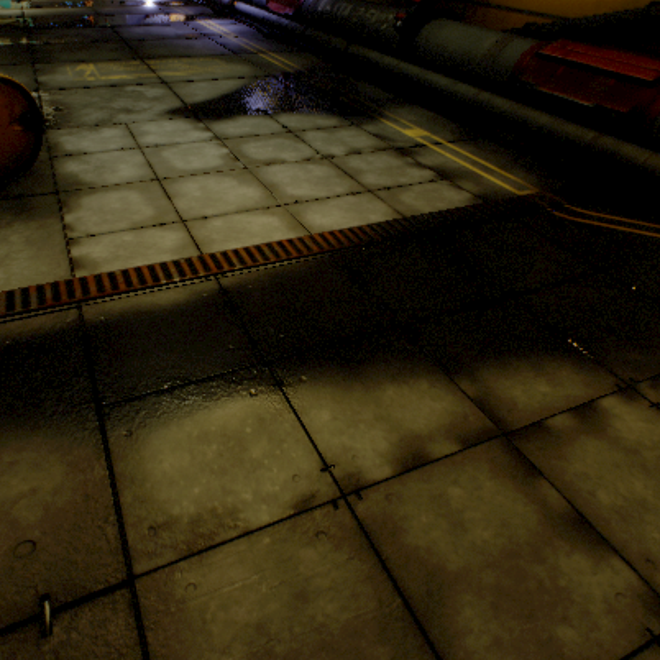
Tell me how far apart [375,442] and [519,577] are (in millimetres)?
639

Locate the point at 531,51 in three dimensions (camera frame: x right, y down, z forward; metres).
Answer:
(2.11, -2.96, 5.47)

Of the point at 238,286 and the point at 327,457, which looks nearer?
the point at 327,457

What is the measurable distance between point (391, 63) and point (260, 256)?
4.82 meters

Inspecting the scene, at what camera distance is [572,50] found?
515 centimetres

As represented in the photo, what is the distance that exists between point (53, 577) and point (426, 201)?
3.35 metres

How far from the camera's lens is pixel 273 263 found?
314cm

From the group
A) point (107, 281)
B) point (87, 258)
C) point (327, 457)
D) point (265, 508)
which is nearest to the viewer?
point (265, 508)

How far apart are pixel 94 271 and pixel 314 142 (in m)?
2.74

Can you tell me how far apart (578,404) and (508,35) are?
16.7ft

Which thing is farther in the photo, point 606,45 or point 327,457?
point 606,45

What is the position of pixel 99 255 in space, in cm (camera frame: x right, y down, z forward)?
(-141, -46, 304)

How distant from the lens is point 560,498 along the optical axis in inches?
82.5

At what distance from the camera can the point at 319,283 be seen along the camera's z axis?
303 centimetres

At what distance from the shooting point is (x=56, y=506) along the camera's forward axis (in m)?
1.82

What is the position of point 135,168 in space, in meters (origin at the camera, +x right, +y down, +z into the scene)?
(-1.61, -1.34, 4.08)

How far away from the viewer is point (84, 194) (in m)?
3.64

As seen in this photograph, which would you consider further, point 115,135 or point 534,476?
point 115,135

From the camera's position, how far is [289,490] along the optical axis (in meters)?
1.98

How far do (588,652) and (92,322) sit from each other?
2.32 m

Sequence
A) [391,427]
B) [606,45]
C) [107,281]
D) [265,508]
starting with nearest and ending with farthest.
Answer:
[265,508] → [391,427] → [107,281] → [606,45]

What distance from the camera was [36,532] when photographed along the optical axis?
174 centimetres

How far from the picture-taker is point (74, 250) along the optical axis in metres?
3.06
